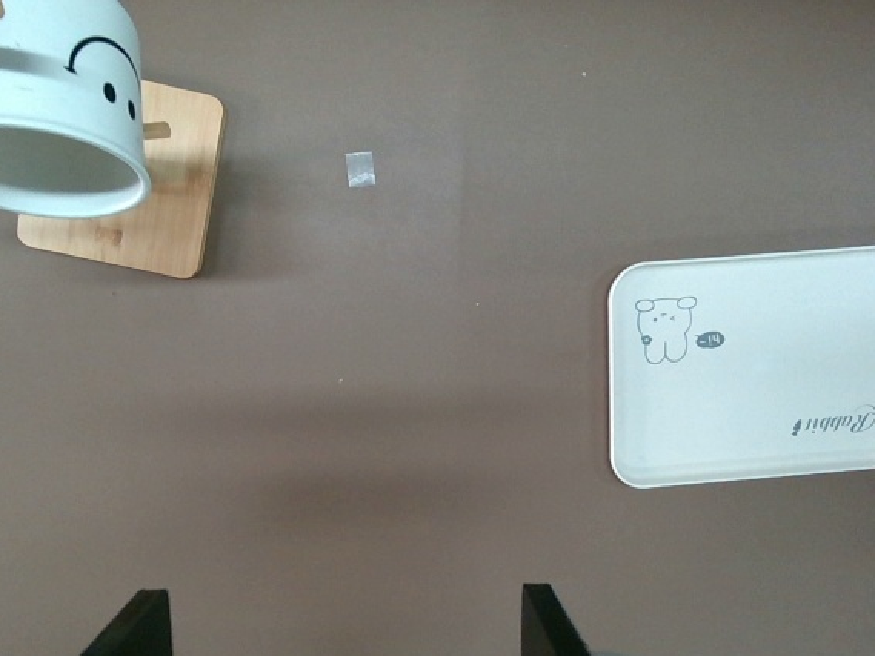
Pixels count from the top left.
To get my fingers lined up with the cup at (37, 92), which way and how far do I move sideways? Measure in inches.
Probably 5.2 in to the left.
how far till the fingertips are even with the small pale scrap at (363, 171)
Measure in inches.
15.3 in in the pointing direction.
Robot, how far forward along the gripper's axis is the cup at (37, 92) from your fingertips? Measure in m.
Still 0.092 m.
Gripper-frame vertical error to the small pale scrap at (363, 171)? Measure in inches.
Go 8.4 in up.
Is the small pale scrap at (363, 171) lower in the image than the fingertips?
No.
